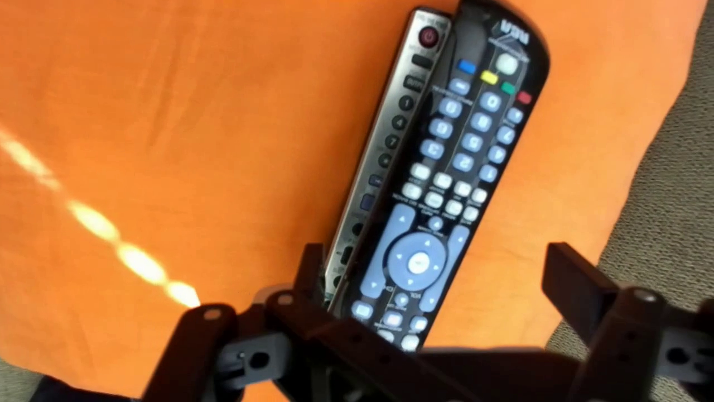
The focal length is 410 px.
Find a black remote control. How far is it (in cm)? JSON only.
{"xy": [489, 74], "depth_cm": 15.7}
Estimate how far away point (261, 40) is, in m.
0.17
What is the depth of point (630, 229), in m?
0.32
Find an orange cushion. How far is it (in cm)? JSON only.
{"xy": [187, 106], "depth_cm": 17.0}
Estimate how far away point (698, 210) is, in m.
0.29
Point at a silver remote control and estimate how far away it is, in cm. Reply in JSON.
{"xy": [430, 21], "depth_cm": 16.7}
